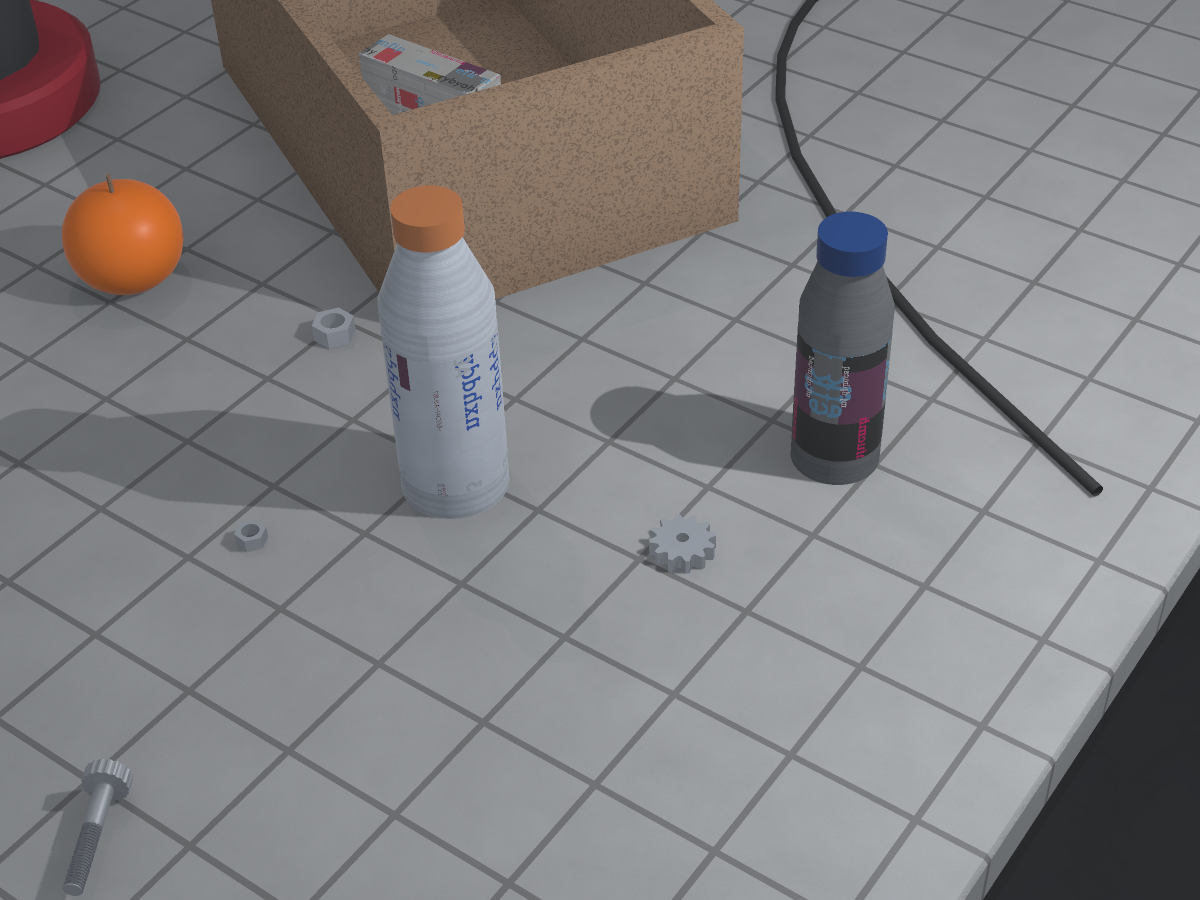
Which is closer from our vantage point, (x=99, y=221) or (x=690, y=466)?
(x=690, y=466)

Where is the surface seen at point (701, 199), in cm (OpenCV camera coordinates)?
(5.5, -13.6, 101.2)

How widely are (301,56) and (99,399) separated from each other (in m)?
0.21

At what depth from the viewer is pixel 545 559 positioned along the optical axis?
0.84 meters

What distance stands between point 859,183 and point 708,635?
356 mm

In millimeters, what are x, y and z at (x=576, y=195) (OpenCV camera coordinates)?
(-12, -132, 970)

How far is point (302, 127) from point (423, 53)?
7.9 cm

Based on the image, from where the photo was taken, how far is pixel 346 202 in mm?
995

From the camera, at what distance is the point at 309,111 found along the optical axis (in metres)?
1.00

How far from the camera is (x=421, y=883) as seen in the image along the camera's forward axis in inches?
28.21

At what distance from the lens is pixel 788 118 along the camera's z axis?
109.9 centimetres

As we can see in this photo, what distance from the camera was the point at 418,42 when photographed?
1.18 m

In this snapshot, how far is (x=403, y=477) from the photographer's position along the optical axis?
2.839 feet

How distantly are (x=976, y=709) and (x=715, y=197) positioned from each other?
35.7 cm

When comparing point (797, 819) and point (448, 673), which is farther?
point (448, 673)

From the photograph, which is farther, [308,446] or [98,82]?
[98,82]

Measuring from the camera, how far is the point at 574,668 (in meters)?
0.80
